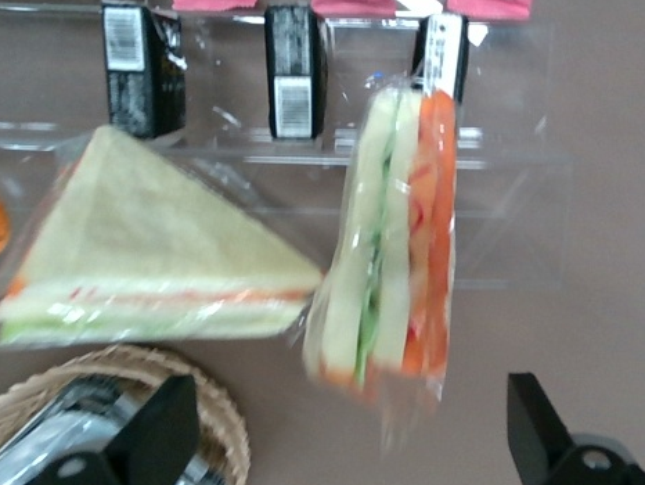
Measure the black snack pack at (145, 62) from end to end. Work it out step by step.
True span: about 7.2 cm
Edge pixels: (141, 4), (151, 137)
Span in pixels = sqrt((151 - 141)^2 + (137 - 4)^2) = 133 px
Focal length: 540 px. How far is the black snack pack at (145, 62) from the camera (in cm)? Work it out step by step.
Distance = focal length * true span / span in pixels = 540 * 7.2 / 133 = 29.2 cm
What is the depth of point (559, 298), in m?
0.477
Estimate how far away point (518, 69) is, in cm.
43.4
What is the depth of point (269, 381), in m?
0.489
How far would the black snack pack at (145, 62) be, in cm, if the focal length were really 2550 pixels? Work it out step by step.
Distance = focal length * true span / span in pixels = 2550 * 7.2 / 133 = 138.0 cm
